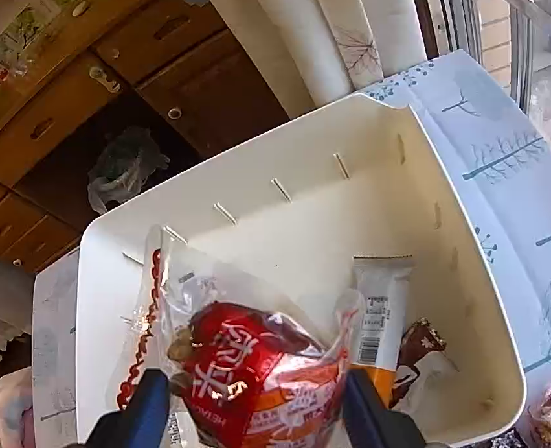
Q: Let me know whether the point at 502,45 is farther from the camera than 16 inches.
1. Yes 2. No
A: 1
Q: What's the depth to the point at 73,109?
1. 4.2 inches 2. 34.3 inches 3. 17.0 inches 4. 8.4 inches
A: 2
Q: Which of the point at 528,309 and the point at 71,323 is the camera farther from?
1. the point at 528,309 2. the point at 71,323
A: 2
